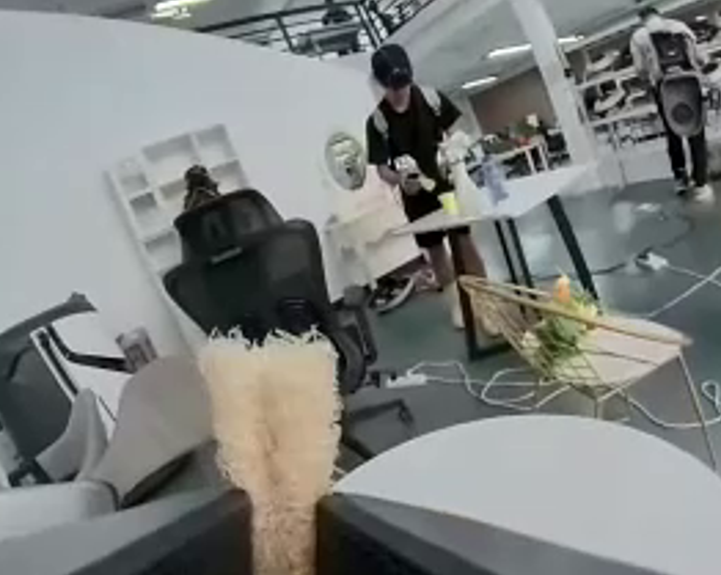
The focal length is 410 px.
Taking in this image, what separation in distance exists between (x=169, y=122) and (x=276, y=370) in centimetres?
348.3

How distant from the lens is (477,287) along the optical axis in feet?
3.017

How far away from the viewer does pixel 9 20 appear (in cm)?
226.3

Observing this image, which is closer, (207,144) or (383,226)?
(207,144)

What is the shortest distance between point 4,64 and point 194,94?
158.2 cm

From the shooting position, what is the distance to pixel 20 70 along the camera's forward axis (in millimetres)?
2337

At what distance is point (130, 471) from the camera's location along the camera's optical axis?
0.938 meters

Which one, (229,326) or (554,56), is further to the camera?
(554,56)

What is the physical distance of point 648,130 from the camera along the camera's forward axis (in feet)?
11.848

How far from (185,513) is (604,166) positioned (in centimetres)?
511.4

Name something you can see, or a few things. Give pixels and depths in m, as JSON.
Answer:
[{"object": "pale yellow sponge", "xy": [273, 441], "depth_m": 0.097}]

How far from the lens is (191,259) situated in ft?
3.916

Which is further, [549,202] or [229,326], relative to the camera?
[549,202]

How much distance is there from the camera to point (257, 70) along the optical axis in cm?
339.4

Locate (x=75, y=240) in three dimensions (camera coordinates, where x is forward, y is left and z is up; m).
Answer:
(2.580, 2.071, 0.355)

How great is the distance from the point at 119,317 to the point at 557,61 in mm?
4875

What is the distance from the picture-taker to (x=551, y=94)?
13.864ft

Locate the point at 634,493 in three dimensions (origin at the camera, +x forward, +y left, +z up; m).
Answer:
(0.357, -0.276, -0.199)
